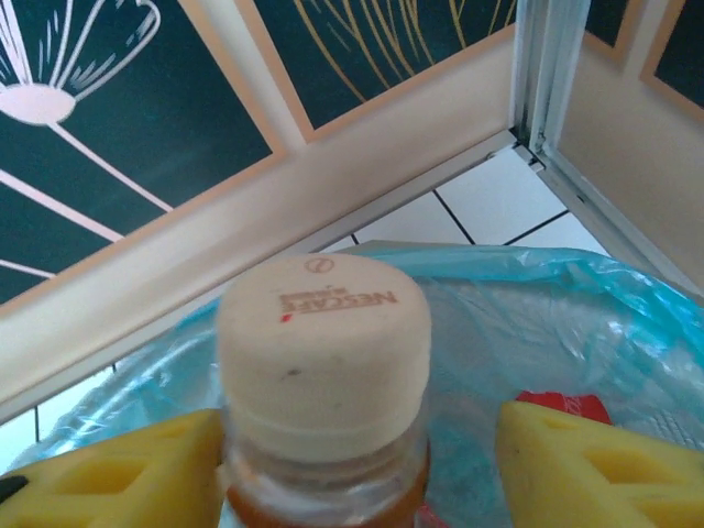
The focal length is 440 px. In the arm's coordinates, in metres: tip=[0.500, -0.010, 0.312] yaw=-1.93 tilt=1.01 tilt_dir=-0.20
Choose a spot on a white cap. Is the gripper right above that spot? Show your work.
White cap: at (323, 334)
Going straight down, the gripper lands at: (361, 429)
Offset right in the picture: about 0.005 m, ignoring height (the point only appears left of the landing spot because of the viewpoint)
Offset up in the picture: about 0.006 m
Picture right, in the arm's axes = (cos(yaw), sin(yaw)) = (cos(-1.93), sin(-1.93)) = (-0.352, -0.936)
Picture up, in the arm's axes = (-sin(yaw), cos(yaw)) = (0.936, -0.352)
Move = offset right * picture right + offset up * picture up = 0.005 * (-0.352, -0.936) + 0.006 * (0.936, -0.352) = (0.004, -0.007) m
Goal = tip + move = (0.500, -0.010) + (0.004, -0.007) = (0.504, -0.017) m
Length of the move = sqrt(0.004^2 + (-0.007)^2) = 0.008 m
Lined up (within 0.02 m)? 0.008 < 0.02, so yes
